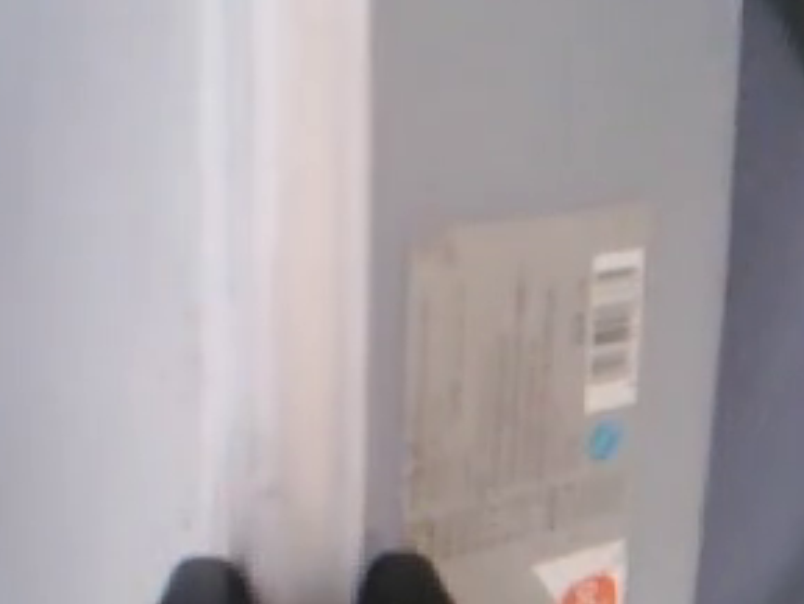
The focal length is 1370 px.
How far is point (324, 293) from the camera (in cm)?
11.0
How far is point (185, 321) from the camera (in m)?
0.126
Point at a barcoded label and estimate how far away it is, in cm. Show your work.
Pixel: (618, 271)
Opposite edges: (609, 411), (619, 250)
Size in the image = sqrt((619 - 609)**2 + (411 - 250)**2) = 161 px
Real size ~ 1.7 cm
Distance from the camera = focal length * real size / size in the image = 1370 * 1.7 / 161 = 14.5 cm
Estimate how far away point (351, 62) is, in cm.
10.9
